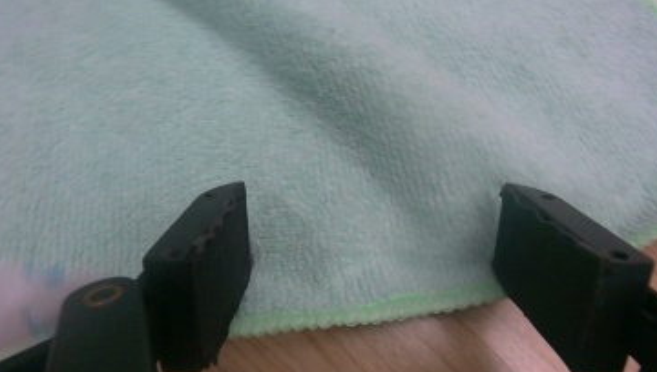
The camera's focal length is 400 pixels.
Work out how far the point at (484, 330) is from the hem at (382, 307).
27mm

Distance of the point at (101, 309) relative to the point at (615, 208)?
113mm

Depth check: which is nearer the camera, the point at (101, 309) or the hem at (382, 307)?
the point at (101, 309)

